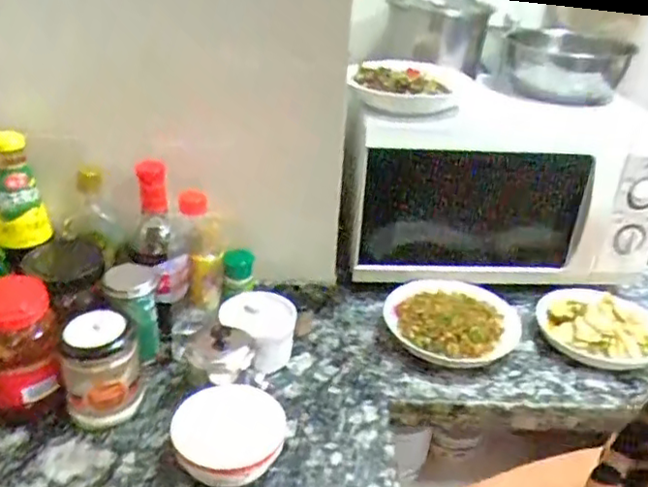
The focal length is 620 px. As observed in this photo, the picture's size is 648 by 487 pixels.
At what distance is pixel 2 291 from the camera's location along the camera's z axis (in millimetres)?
661

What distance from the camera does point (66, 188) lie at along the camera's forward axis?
0.83 m

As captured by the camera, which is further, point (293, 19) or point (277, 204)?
point (277, 204)

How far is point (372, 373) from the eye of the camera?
846 mm

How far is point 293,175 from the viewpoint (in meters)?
1.03

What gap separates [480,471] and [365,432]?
1.743ft

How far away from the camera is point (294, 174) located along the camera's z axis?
102.7 centimetres

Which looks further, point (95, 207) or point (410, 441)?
point (410, 441)

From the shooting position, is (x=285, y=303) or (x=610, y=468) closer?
(x=610, y=468)

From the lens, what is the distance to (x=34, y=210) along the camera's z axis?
0.78 metres

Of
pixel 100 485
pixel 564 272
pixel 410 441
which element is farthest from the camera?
pixel 410 441

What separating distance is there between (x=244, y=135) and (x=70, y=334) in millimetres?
466

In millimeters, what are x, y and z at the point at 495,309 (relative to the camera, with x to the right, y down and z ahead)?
(263, 102, 953)

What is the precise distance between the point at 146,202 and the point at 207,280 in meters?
0.13

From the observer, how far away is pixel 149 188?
2.629 ft

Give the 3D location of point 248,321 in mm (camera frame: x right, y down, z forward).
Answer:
(-98, 101, 809)

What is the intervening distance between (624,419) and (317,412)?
40.9cm

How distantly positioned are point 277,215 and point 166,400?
1.487ft

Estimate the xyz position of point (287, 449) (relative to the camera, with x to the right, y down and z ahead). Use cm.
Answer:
(-4.2, 23.4, 71.2)

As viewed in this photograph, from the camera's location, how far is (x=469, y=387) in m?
0.83

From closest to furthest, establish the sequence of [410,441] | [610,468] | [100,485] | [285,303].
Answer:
[610,468]
[100,485]
[285,303]
[410,441]

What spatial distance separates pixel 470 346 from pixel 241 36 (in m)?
0.54

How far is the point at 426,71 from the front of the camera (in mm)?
1062
